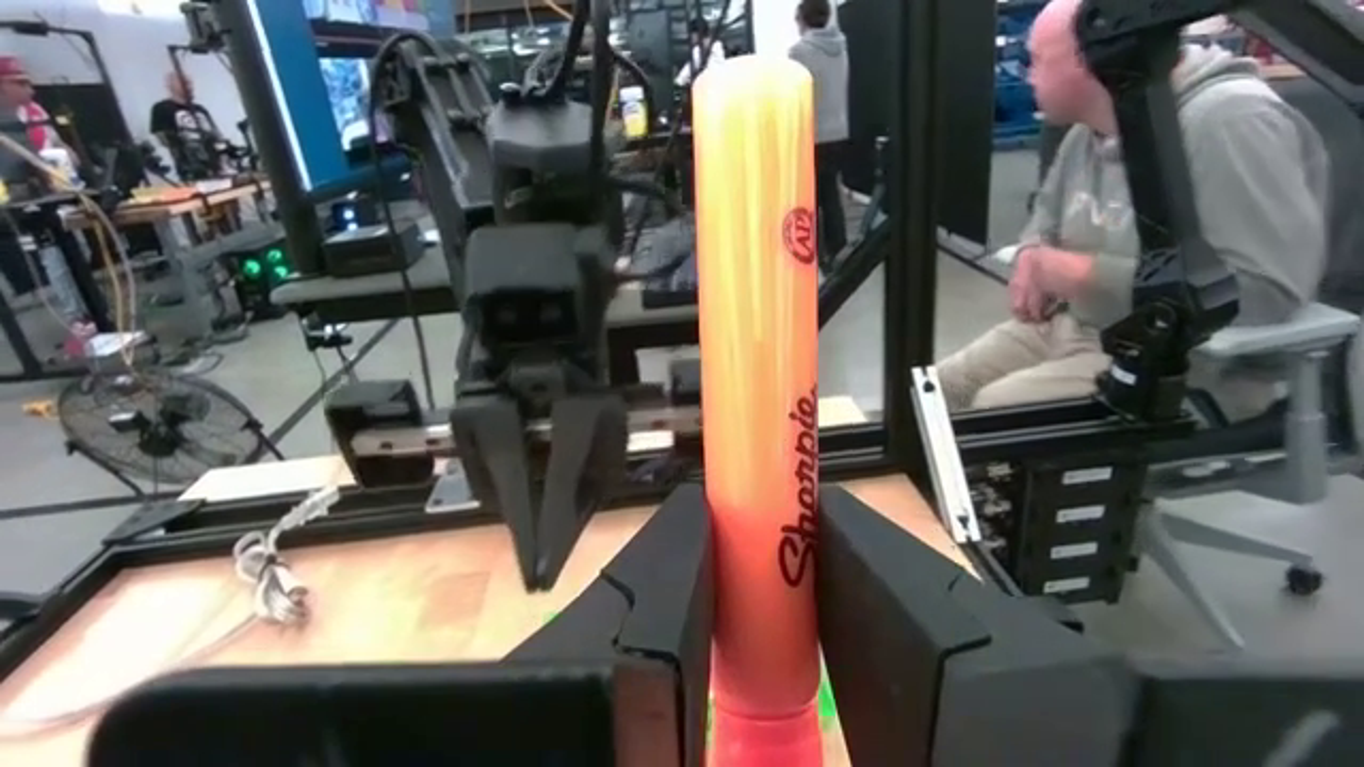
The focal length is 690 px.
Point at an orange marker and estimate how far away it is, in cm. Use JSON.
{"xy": [755, 92], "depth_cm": 8.8}
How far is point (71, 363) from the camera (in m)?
3.44
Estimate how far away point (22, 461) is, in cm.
294.1
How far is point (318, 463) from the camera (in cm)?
76.6
